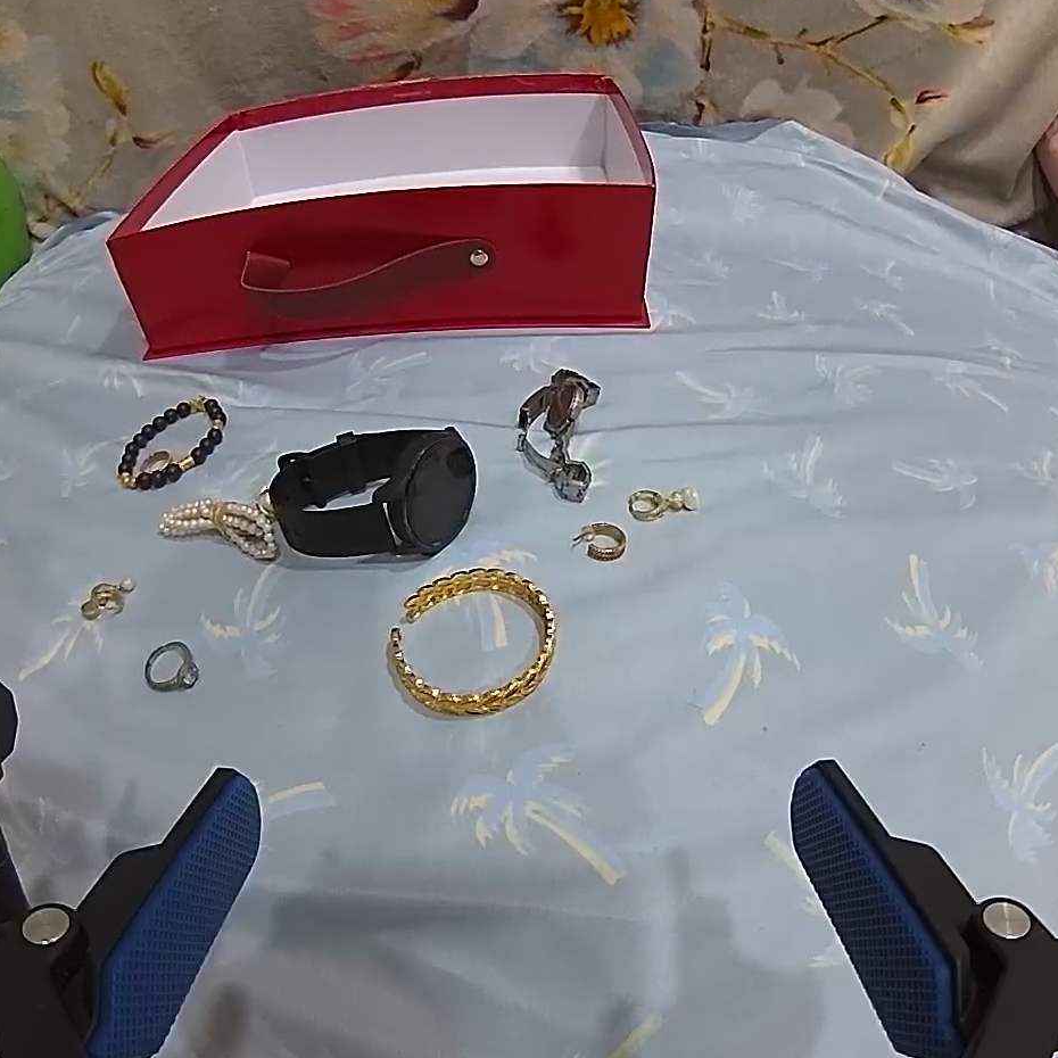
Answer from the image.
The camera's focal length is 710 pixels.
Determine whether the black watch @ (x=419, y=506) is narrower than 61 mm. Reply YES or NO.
NO
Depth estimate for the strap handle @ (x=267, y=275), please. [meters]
0.347 m, roughly.
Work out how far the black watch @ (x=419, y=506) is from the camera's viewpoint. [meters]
I'd estimate 0.256 m.
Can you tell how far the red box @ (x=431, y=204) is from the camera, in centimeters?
I'd say 33.1 cm.
